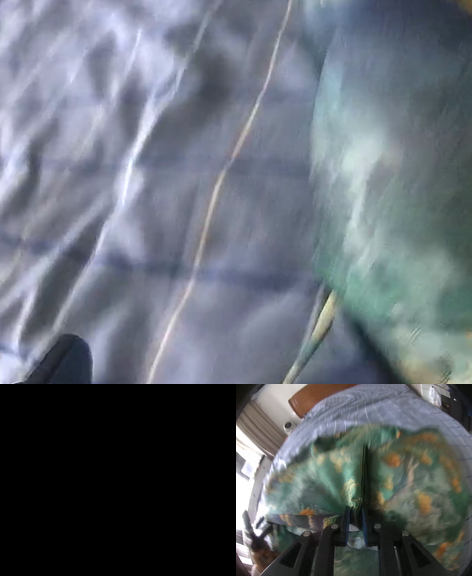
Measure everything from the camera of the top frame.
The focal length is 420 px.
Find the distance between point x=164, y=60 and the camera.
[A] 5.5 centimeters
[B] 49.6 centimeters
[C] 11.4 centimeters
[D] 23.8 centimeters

[D]

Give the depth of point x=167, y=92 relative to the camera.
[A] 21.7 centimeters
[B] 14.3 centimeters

[A]

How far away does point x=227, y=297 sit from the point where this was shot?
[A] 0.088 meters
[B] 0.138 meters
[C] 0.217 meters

[B]

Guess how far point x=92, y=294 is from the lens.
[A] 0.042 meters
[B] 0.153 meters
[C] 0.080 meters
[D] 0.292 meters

[B]

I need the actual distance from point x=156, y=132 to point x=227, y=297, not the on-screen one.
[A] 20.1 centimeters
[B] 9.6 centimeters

[B]

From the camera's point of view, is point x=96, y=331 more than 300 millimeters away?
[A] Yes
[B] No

[B]

